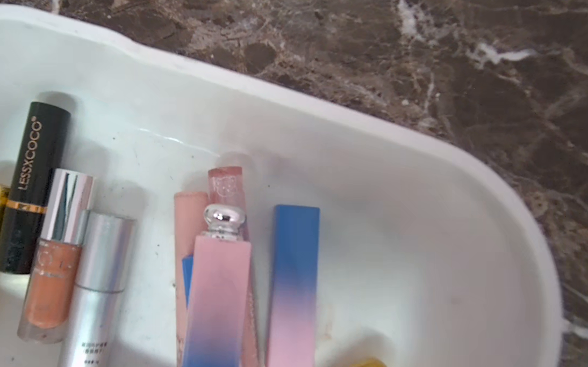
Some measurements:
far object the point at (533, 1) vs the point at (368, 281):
The point at (533, 1)
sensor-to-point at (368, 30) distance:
20.4 cm
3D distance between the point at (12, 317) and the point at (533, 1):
30.7 cm
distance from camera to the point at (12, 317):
15.7 cm
